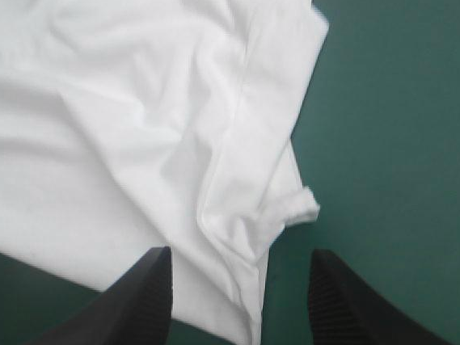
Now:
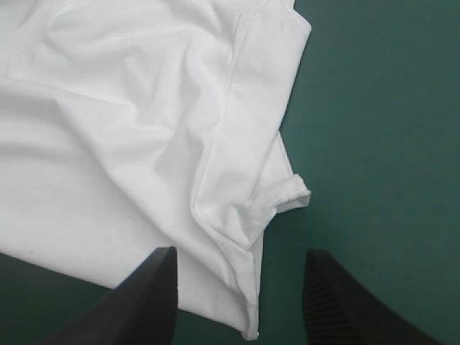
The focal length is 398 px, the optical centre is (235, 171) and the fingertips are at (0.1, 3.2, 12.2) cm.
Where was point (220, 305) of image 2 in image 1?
[222, 320]
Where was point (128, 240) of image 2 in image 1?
[133, 247]
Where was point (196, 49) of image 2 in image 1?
[207, 46]
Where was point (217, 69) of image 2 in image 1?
[228, 69]
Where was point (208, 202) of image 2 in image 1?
[215, 212]
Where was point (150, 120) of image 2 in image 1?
[158, 122]
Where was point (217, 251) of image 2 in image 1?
[222, 265]
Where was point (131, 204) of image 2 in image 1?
[136, 209]
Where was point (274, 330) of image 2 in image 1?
out of view
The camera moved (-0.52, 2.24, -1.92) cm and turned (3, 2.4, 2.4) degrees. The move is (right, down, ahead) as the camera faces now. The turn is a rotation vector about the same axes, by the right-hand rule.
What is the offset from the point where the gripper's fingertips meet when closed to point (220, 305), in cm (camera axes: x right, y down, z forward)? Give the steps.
In image 1: (222, 320)
Lens distortion: small
Without the rotation = (222, 320) rotated by (-3, -2.4, -2.4) degrees = (212, 345)
Parallax in y = 345 - 305 = 40 px
Pixels from centre = 345 - 171 = 174 px
Depth = (focal length × move down - pixels from centre × move ahead) / parallax = (398 × 2.24 - 174 × (-1.92)) / 40 = (891.52 - (-334.08)) / 40 = 1225.6 / 40 = 30.6 cm
Right of the camera = (x - centre x) × depth / focal length = (220 - 235) × 30.6 / 398 = -1.2 cm
Down from the camera = (y - centre y) × depth / focal length = (305 - 171) × 30.6 / 398 = 10.3 cm
Offset = (right, down, depth) - fingertips = (-1.2, 10.3, 30.6) - (0.1, 3.2, 12.2) = (-1.3, 7.1, 18.4) cm
Would closing now pinch that exact spot? no
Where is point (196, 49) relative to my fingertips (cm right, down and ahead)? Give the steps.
In image 1: (207, 46)
Lens distortion: small
Without the rotation = (207, 46) rotated by (-3, -2.4, -2.4) degrees = (186, 70)
Parallax in y = 70 - 49 = 21 px
Pixels from centre = 70 - 171 = -101 px
Depth = (focal length × move down - pixels from centre × move ahead) / parallax = (398 × 2.24 - (-101) × (-1.92)) / 21 = (891.52 - 193.92) / 21 = 697.6 / 21 = 33.2 cm
Right of the camera = (x - centre x) × depth / focal length = (196 - 235) × 33.2 / 398 = -3.3 cm
Down from the camera = (y - centre y) × depth / focal length = (49 - 171) × 33.2 / 398 = -10.2 cm
Offset = (right, down, depth) - fingertips = (-3.3, -10.2, 33.2) - (0.1, 3.2, 12.2) = (-3.4, -13.4, 21.0) cm
Would closing now pinch that exact spot? no
